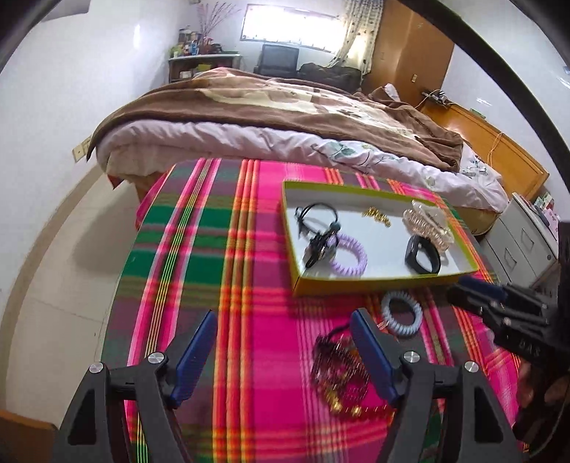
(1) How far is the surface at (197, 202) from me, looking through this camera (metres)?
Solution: Looks like 0.278m.
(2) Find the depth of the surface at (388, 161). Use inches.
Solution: About 25.6in.
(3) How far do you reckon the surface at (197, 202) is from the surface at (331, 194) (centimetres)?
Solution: About 18.1cm, straight-line.
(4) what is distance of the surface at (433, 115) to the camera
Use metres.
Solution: Somewhere near 1.588m.
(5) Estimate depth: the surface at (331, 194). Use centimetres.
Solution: The camera is 30.6cm from the surface at (331, 194).
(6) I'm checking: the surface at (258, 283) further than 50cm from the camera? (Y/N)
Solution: N
